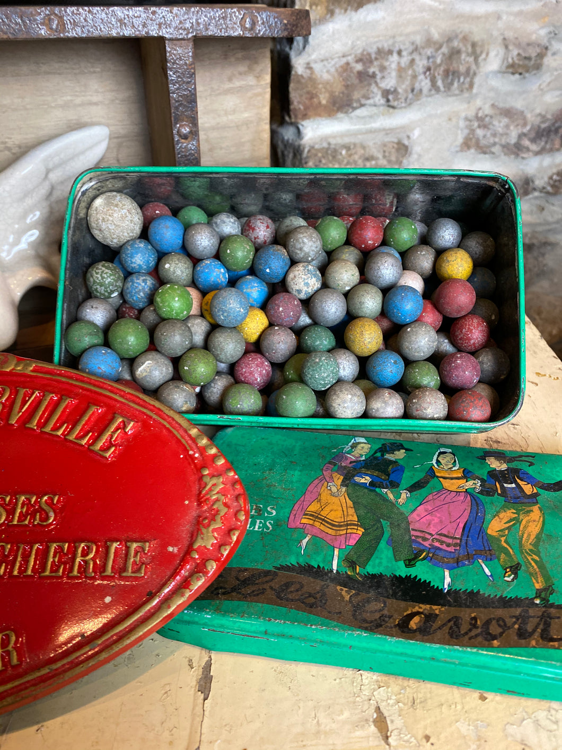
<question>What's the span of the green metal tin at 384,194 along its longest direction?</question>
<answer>approx. 8.4 inches</answer>
